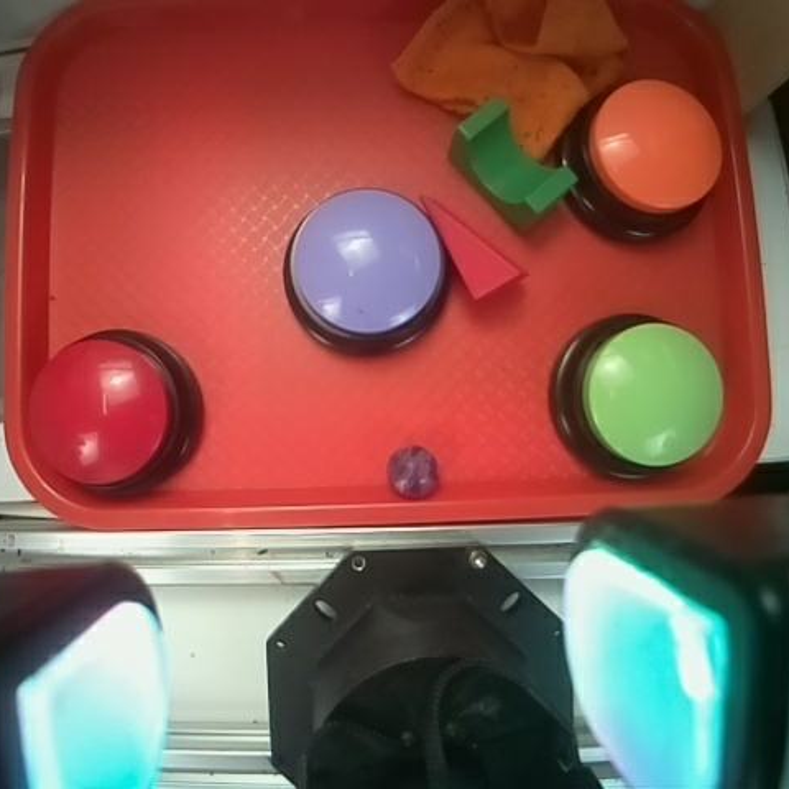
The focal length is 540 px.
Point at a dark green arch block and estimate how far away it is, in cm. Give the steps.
Pixel: (507, 165)
Edges: (464, 120), (553, 208)
Size in the image = √((553 - 464)² + (208 - 120)²) = 125 px
Physical size ≈ 6.3 cm
Distance from the camera = focal length × physical size / size in the image = 540 × 6.3 / 125 = 27.2 cm
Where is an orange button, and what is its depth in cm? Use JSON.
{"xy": [655, 145], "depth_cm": 26.5}
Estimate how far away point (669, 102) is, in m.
0.266
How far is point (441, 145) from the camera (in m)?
0.301
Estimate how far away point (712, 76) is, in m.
0.292
